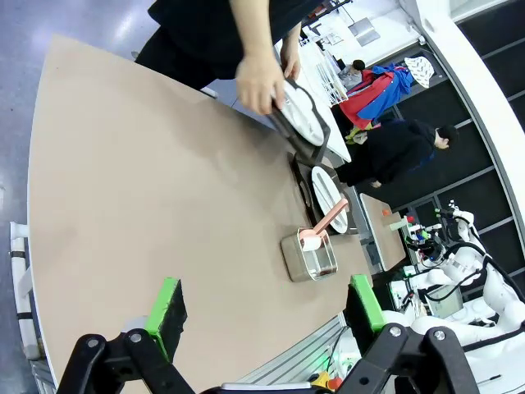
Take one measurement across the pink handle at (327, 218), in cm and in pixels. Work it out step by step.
Physical span ≈ 10.8 cm
Opposite edges: (315, 232), (346, 199)
Apparent span = √((346 − 315)² + (232 − 199)²) = 45 px
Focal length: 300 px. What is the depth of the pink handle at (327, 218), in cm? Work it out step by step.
Depth = focal length × physical span / apparent span = 300 × 10.8 / 45 = 72.0 cm
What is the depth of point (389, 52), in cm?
402.6
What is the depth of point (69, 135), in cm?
34.6
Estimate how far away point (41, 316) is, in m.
0.237
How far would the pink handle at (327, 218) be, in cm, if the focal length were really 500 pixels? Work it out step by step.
Depth = focal length × physical span / apparent span = 500 × 10.8 / 45 = 120.0 cm
